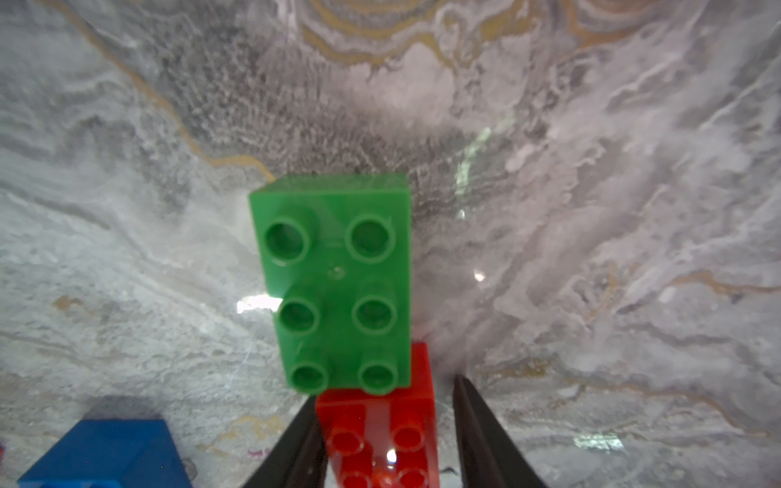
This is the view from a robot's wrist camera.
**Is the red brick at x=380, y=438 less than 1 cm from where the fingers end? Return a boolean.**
false

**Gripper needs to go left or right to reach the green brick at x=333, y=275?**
left

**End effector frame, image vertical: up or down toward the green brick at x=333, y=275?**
up

